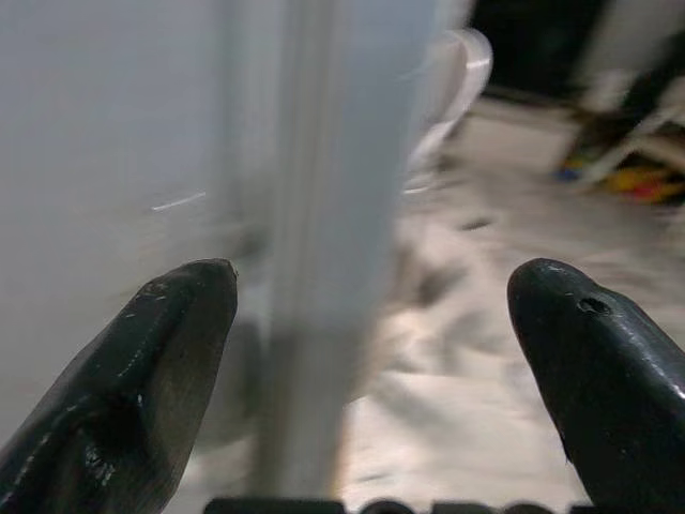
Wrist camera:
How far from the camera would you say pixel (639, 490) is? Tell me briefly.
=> Depth: 6.2 cm.
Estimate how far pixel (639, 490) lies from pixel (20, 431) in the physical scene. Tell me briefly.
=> Around 8.5 cm.
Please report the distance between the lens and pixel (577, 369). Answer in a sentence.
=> Pixel (577, 369) sits about 7.6 cm away.
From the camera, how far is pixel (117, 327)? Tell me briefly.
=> 6.8 cm from the camera.
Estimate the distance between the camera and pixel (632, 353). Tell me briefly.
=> Estimated at 6.5 cm.
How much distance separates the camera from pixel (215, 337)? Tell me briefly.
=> Depth: 9.1 cm.
